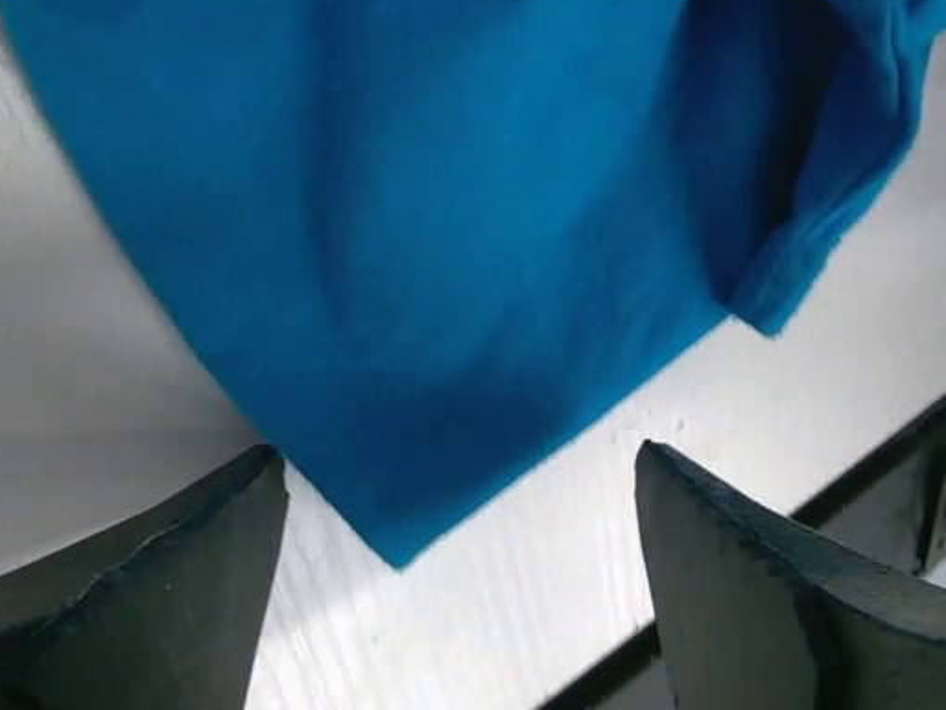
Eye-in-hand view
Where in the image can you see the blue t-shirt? 452,190
